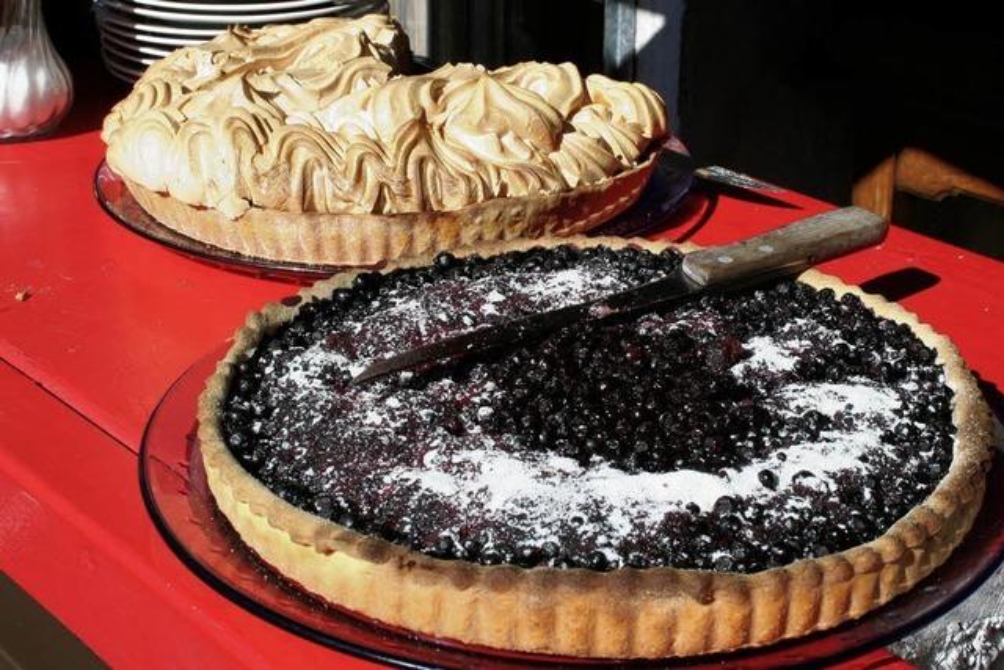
The real-world length of the knife comes to approximately 0.240 m.
The maximum extent of the glass platter at (x=141, y=223) is roughly 0.291 m.
Measured from the camera, the glass platter at (x=141, y=223) is 1.057 m away.
